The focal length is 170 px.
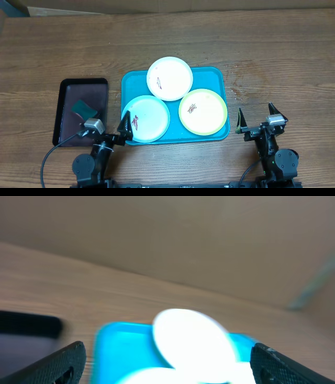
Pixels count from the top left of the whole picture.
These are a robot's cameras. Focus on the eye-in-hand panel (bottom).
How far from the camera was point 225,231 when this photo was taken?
60.0cm

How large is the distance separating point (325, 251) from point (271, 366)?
0.961m

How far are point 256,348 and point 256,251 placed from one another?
0.688 meters

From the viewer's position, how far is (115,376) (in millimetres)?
261

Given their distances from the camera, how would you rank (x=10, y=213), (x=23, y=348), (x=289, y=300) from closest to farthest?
(x=23, y=348) < (x=10, y=213) < (x=289, y=300)

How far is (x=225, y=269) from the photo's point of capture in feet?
2.272

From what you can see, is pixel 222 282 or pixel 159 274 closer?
pixel 159 274

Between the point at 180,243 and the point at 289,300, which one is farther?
the point at 289,300

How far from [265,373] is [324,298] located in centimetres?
108.0

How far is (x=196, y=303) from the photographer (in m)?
0.586

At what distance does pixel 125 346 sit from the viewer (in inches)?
12.41

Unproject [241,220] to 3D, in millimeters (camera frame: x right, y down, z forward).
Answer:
(256, -245, 589)

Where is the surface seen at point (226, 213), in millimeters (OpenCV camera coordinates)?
(197, -256, 566)

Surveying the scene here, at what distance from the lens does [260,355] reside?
8.4cm

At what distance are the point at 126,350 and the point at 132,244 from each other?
36.4 cm

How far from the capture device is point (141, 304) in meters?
0.461

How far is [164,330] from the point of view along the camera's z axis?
0.360 m
